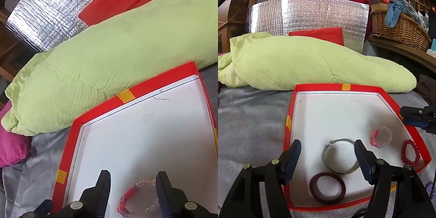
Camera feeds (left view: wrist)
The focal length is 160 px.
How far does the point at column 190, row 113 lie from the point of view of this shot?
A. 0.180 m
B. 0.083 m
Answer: A
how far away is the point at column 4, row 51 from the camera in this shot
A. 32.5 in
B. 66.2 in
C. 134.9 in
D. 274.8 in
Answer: A
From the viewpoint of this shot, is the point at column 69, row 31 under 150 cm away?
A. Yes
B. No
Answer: A
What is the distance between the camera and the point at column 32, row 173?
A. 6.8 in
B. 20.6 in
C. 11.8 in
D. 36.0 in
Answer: B
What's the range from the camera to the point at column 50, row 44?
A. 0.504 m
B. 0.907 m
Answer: B
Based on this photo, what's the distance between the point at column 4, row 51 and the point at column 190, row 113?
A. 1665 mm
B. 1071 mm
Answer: B
